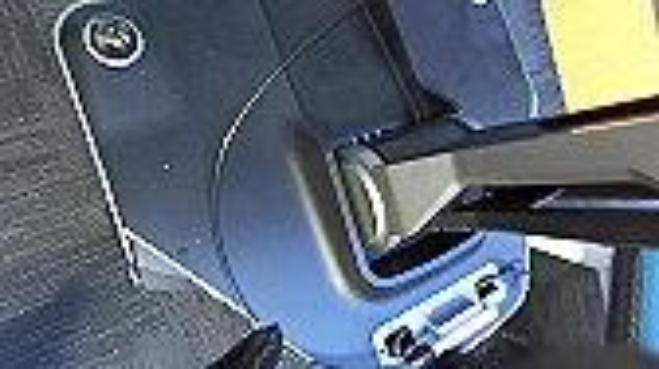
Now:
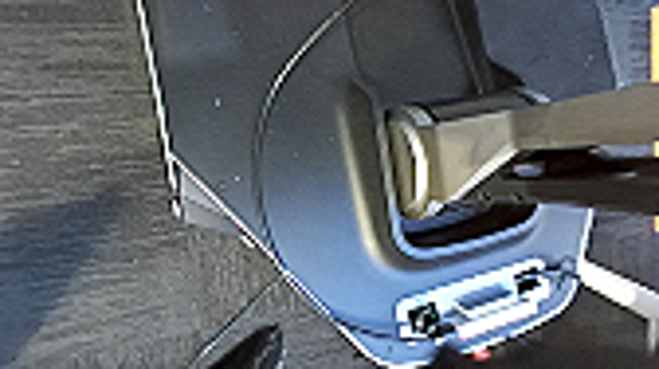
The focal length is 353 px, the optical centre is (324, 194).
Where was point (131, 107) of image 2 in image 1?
[73, 196]
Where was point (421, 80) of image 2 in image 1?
[365, 118]
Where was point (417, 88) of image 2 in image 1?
[363, 127]
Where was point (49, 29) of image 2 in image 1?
out of view
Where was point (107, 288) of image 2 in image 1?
out of view
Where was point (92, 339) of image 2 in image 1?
out of view
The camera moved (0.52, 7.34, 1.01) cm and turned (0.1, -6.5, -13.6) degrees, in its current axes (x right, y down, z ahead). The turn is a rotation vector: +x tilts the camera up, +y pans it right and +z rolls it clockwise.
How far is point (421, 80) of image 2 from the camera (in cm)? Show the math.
Same point in image 1: (365, 118)
Lens distortion: small
Without the rotation = (365, 118) rotated by (-0.1, 6.5, 13.6) degrees = (423, 134)
Parallax in y = 134 - 80 = 54 px
Pixels from centre = 134 - 194 = -60 px
Depth = (focal length * move down - pixels from centre * move ahead) / parallax = (353 * 7.34 - (-60) * 1.01) / 54 = (2591.02 - (-60.6)) / 54 = 2651.62 / 54 = 49.1 cm
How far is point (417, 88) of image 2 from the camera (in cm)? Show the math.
Same point in image 1: (363, 127)
Lens distortion: small
Without the rotation = (363, 127) rotated by (-0.1, 6.5, 13.6) degrees = (419, 142)
Parallax in y = 142 - 88 = 54 px
Pixels from centre = 142 - 194 = -52 px
Depth = (focal length * move down - pixels from centre * move ahead) / parallax = (353 * 7.34 - (-52) * 1.01) / 54 = (2591.02 - (-52.52)) / 54 = 2643.54 / 54 = 49.0 cm
